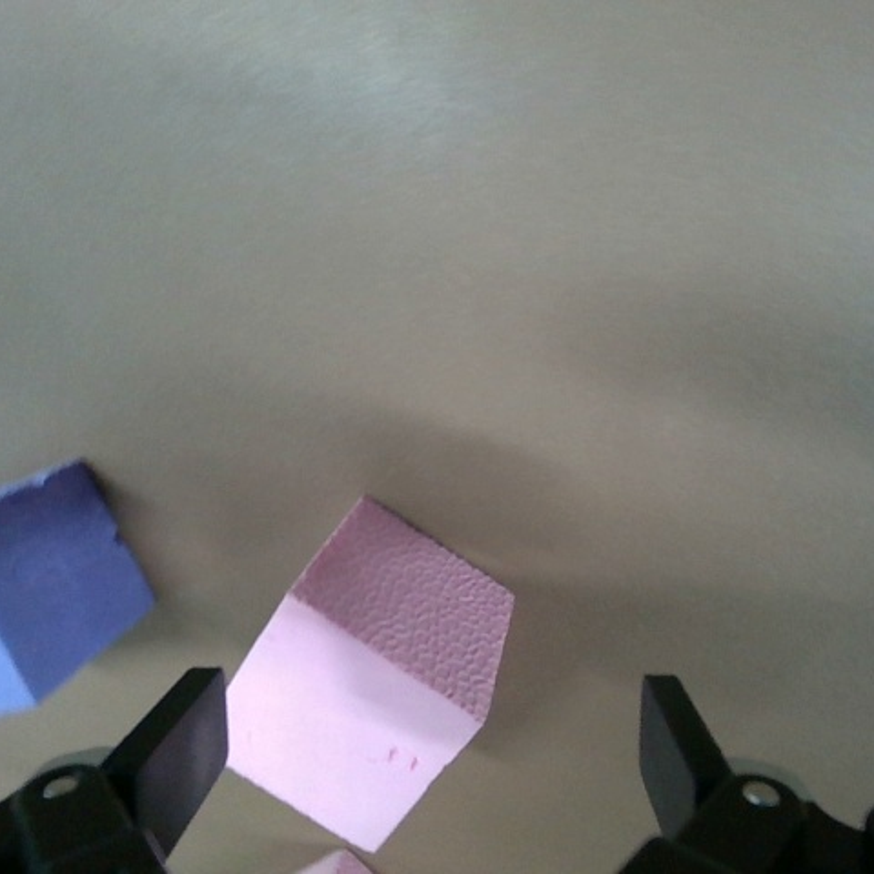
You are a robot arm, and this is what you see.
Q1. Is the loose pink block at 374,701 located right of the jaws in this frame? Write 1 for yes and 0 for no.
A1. 0

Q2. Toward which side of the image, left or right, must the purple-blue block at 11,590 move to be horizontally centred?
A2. right

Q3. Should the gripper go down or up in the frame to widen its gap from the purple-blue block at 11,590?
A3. down

